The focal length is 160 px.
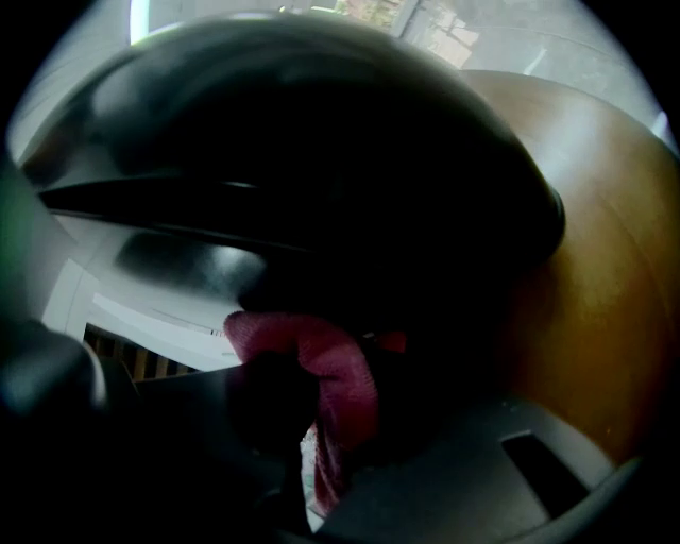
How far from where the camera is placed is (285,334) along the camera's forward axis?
9.1 cm

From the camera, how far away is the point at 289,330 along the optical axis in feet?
0.30
